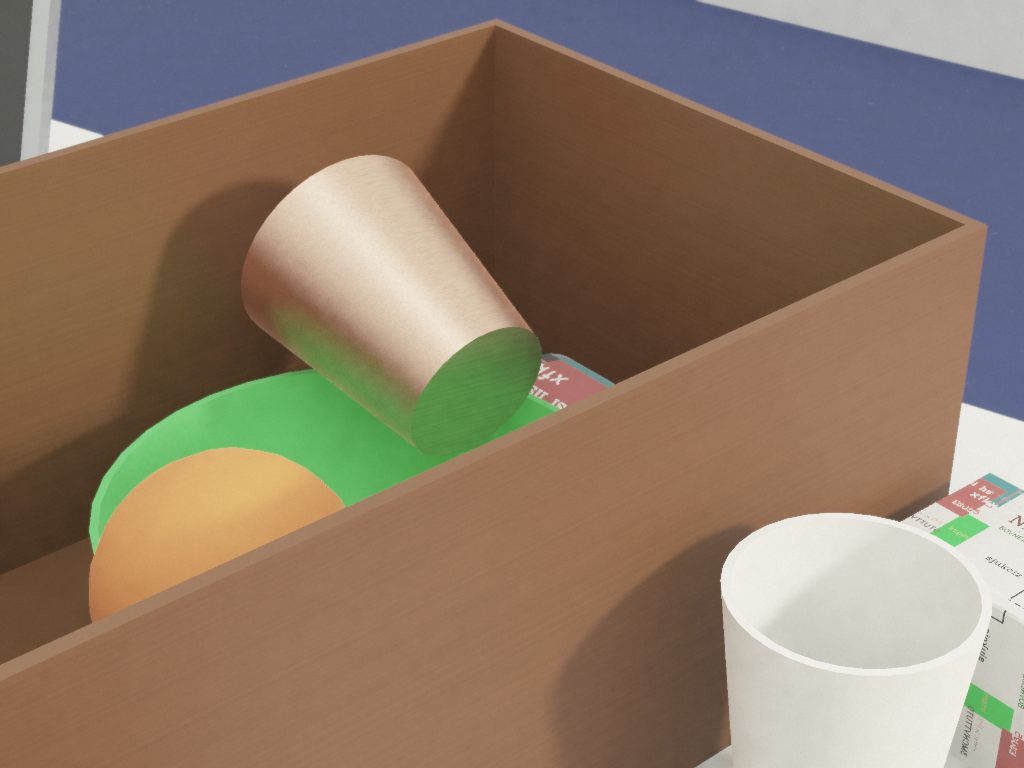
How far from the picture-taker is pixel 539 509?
0.569 m

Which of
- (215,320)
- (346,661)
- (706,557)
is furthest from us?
(215,320)

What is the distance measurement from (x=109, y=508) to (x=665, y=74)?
2383 millimetres

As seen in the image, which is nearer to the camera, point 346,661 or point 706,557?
point 346,661

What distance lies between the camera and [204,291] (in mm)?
785

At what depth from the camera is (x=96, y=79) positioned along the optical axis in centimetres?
296.9

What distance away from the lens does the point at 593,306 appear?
0.845 metres

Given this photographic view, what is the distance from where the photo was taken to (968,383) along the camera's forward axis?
221.1 centimetres

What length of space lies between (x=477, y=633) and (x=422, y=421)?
5.96 inches

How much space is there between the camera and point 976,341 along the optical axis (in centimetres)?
229.4

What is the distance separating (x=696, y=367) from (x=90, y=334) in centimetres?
27.4

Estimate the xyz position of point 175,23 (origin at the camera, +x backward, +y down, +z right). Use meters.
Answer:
(-3.175, -0.586, -0.547)

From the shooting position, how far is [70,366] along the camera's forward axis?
75.6 cm

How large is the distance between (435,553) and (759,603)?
0.132 m

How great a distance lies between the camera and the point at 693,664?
2.156 ft

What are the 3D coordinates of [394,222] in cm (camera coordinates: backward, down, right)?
(-72.6, -6.0, -4.4)

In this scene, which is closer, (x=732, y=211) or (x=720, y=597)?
(x=720, y=597)

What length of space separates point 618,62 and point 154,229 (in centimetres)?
234.4

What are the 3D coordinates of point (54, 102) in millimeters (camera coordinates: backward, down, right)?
(-2892, -417, -677)

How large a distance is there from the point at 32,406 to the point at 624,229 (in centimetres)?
25.0

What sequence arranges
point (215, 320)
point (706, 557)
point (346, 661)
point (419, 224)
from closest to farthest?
point (346, 661)
point (706, 557)
point (419, 224)
point (215, 320)

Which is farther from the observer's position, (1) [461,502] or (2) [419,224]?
(2) [419,224]

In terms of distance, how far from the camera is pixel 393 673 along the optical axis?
0.555 metres
